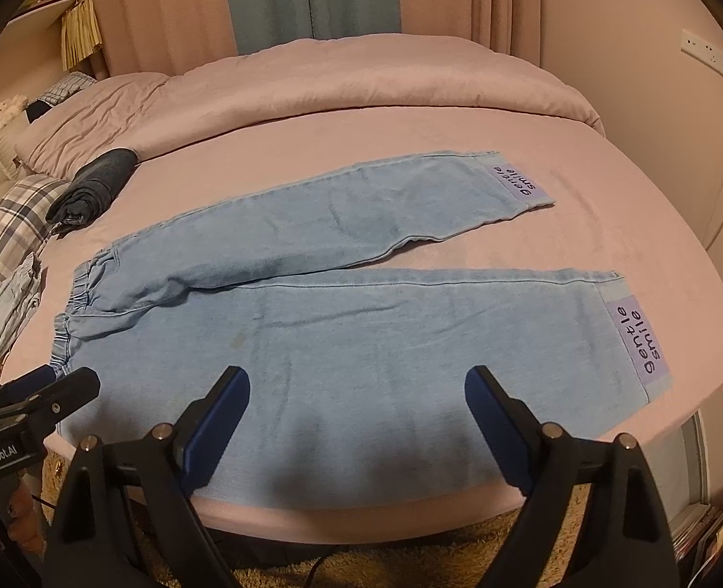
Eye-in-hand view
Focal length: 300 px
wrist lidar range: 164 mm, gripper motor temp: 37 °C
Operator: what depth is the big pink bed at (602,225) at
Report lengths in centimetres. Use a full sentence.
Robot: The big pink bed at (602,225) is at a depth of 26.3 centimeters.
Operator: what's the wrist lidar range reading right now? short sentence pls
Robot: The wrist lidar range reads 164 mm.
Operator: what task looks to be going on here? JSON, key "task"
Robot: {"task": "folding laundry"}
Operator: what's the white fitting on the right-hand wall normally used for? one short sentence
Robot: It's a wall socket, used for plugging in electrical devices.
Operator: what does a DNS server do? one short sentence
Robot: It translates domain names into IP addresses.
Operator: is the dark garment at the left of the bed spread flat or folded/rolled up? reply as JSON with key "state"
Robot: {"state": "folded/rolled up"}
